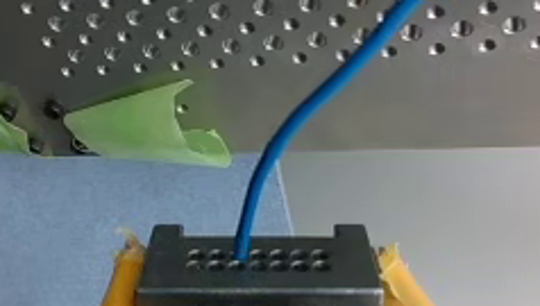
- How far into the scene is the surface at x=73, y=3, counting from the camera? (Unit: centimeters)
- That's 31.0 cm.
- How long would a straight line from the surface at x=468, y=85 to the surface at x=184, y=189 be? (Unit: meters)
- 0.219 m
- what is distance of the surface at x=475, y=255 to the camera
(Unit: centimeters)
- The depth is 50.8 cm.
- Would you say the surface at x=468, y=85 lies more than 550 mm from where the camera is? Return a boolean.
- false
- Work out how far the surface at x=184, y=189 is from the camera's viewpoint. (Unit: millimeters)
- About 466 mm from the camera.
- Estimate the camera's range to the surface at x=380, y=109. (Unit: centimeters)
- Its depth is about 33.6 cm.
